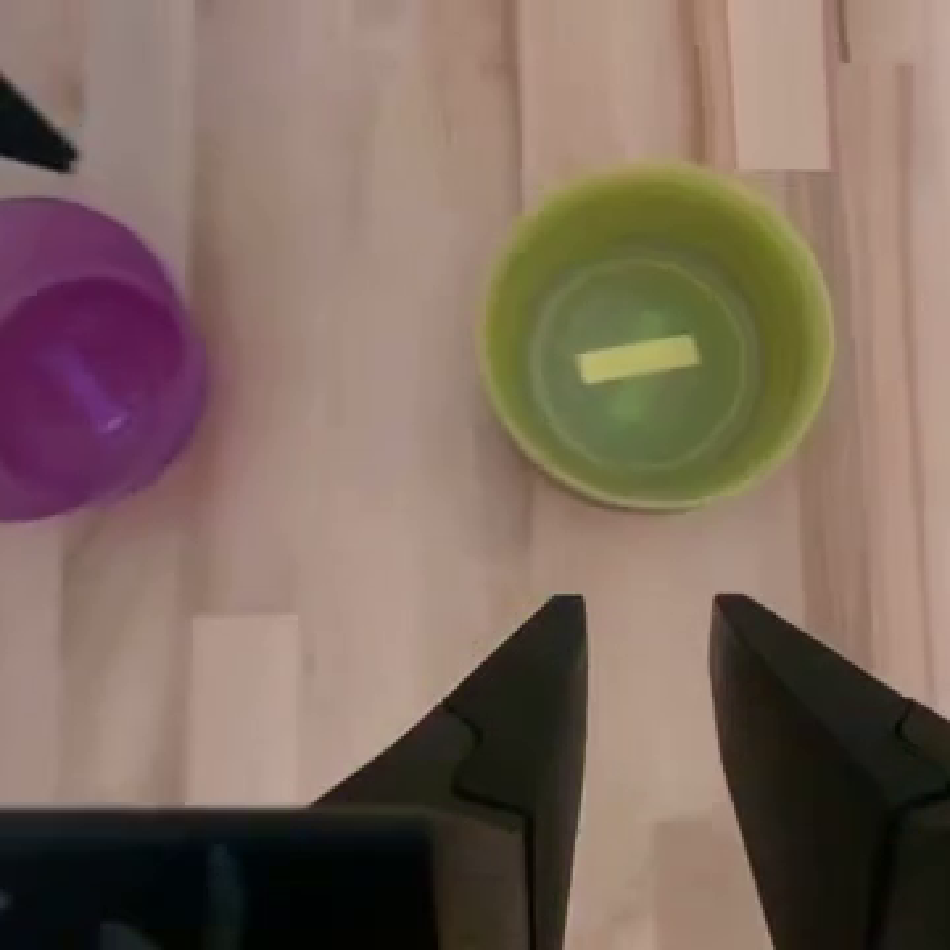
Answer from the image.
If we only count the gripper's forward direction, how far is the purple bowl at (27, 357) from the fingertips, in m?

Around 0.23 m.

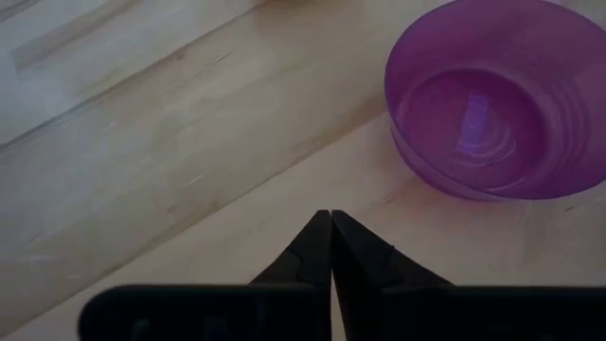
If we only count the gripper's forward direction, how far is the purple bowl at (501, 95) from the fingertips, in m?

Around 0.12 m.

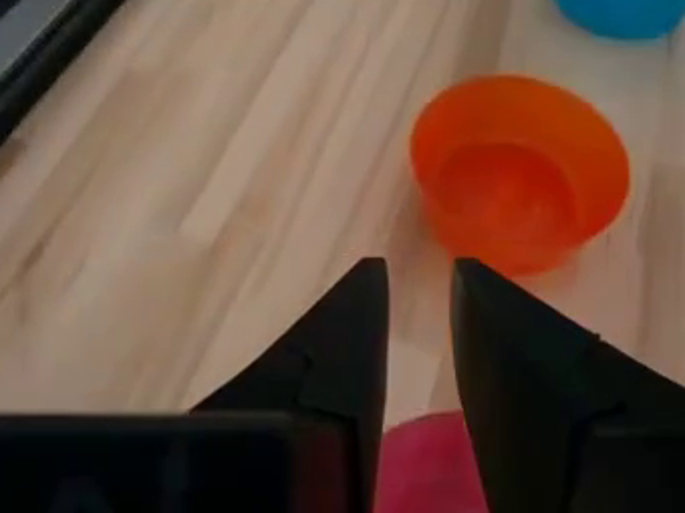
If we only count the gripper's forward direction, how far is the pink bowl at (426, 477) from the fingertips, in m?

Around 0.14 m.

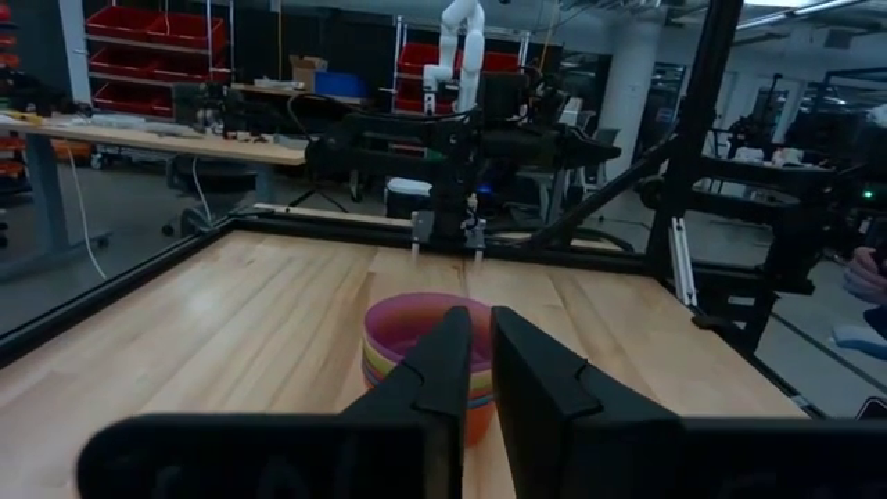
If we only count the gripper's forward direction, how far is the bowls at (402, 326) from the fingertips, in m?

Around 0.25 m.

